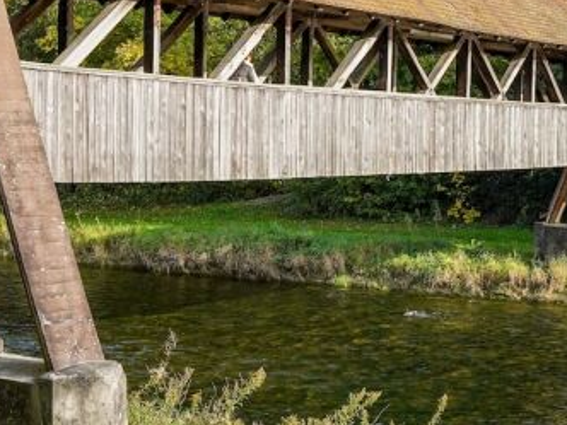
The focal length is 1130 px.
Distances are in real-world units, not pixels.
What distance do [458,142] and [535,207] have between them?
15.1m

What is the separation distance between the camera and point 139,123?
1302cm

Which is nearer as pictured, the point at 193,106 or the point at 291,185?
the point at 193,106

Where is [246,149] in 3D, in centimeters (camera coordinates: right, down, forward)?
(-48, -83, 1473)

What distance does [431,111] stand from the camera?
18588mm

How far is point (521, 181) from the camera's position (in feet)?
112

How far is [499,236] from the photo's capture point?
3070 cm

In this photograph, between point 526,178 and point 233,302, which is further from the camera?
point 526,178

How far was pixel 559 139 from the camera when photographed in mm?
22130

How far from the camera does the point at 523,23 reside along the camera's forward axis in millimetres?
20862

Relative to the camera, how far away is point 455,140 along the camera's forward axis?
19252 millimetres

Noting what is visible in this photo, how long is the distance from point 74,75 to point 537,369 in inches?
332

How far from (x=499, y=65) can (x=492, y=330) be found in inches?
638

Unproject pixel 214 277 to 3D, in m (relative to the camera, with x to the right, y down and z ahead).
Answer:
(-1.65, 1.55, 27.14)

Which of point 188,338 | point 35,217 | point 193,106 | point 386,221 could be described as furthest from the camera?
point 386,221

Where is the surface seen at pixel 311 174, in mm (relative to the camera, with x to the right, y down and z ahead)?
(396, -528, 15830)

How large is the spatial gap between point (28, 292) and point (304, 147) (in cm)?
670

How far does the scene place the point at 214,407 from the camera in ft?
40.7

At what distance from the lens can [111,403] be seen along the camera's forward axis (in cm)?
922

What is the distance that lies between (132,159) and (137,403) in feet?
9.39

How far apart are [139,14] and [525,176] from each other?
15308 millimetres

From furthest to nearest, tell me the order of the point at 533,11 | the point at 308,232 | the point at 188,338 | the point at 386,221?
1. the point at 386,221
2. the point at 308,232
3. the point at 533,11
4. the point at 188,338

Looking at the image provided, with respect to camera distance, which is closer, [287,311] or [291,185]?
[287,311]
